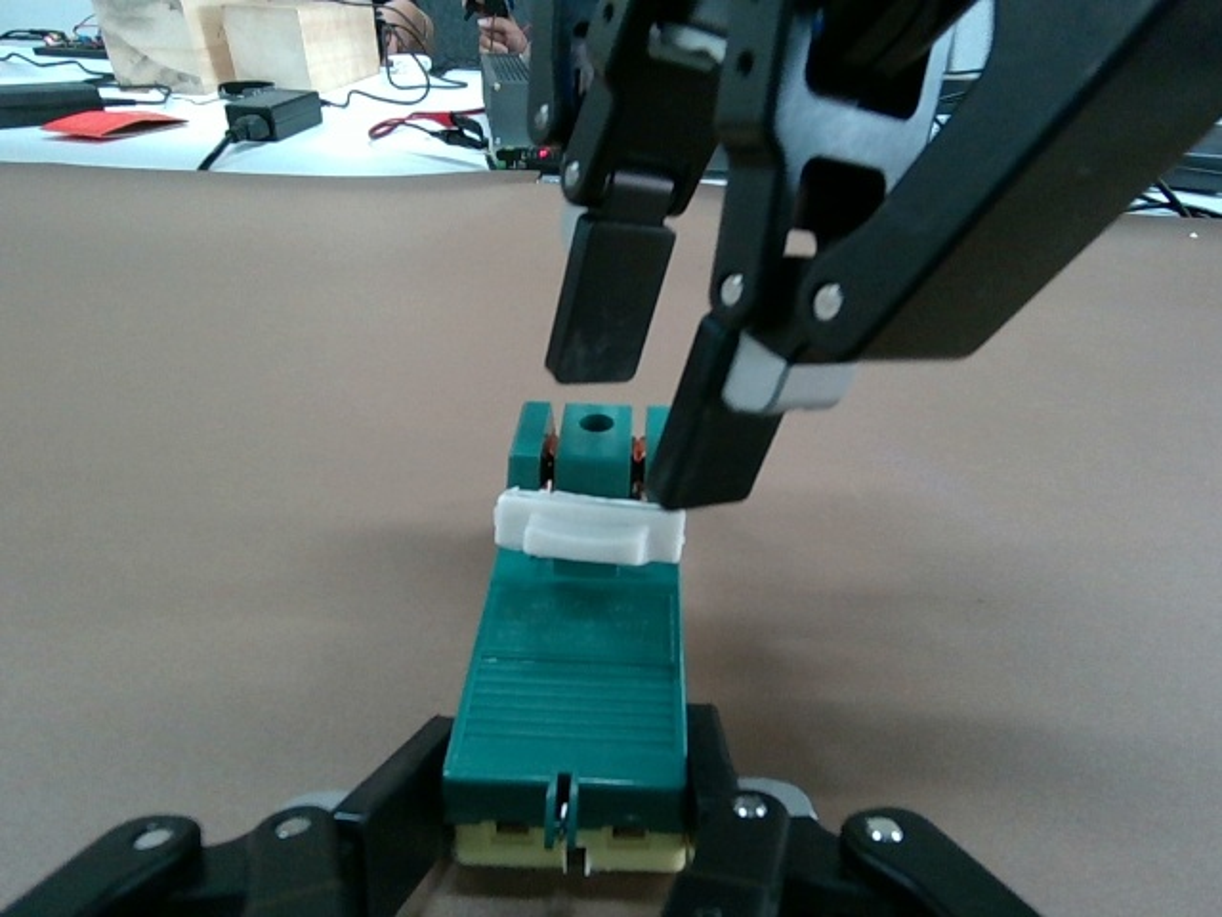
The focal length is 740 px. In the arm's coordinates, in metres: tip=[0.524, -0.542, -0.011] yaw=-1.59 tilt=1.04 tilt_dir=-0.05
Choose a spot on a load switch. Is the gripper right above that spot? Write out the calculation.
Load switch: at (575, 669)
Where the gripper would land: (570, 746)
Error right in the image ≈ 0.001 m
Error up in the image ≈ -0.006 m (measured parallel to the ground, though from here the point appears above the landing spot)
Image right, in the arm's axes = (cos(yaw), sin(yaw)) = (cos(-1.59), sin(-1.59)) = (-0.019, -1.000)
Image up, in the arm's axes = (-sin(yaw), cos(yaw)) = (1.000, -0.019)
Move = error right · image right + error up · image up = 0.001 · (-0.019, -1.000) + (-0.006) · (1.000, -0.019) = (-0.006, -0.001) m
Goal = tip + move = (0.524, -0.542) + (-0.006, -0.001) = (0.518, -0.543) m
Distance to move = √((-0.006)² + (-0.001)²) = 0.006 m
Lined up (within 0.02 m)? 0.006 < 0.02, so yes
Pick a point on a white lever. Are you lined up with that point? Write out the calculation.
White lever: at (589, 530)
Where the gripper would land: (570, 746)
Error right in the image ≈ 0.003 m
Error up in the image ≈ 0.011 m
Image right, in the arm's axes = (cos(yaw), sin(yaw)) = (cos(-1.59), sin(-1.59)) = (-0.019, -1.000)
Image up, in the arm's axes = (-sin(yaw), cos(yaw)) = (1.000, -0.019)
Move = error right · image right + error up · image up = 0.003 · (-0.019, -1.000) + 0.011 · (1.000, -0.019) = (0.011, -0.003) m
Goal = tip + move = (0.524, -0.542) + (0.011, -0.003) = (0.535, -0.545) m
Distance to move = √(0.011² + (-0.003)²) = 0.011 m
Lined up (within 0.02 m)? 0.011 < 0.02, so yes
